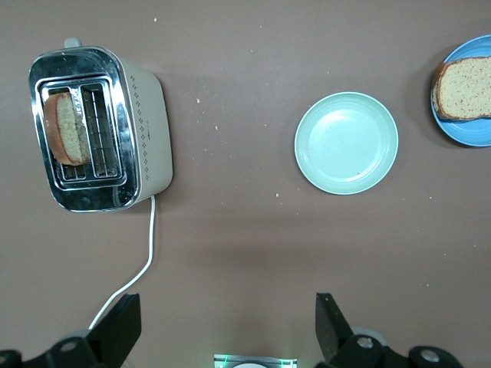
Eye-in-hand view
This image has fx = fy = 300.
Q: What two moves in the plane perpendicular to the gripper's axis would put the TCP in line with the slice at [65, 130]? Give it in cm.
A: It's 24.7 centimeters to the left and 11.9 centimeters up in the gripper's frame.
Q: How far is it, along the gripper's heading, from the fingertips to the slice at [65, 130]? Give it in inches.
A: Approximately 10.3 inches.
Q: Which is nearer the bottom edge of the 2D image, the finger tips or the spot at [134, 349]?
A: The spot at [134, 349] is nearer the bottom of the 2D image than the finger tips.
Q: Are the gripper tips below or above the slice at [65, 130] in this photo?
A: The gripper tips appear below the slice at [65, 130] in the photo.
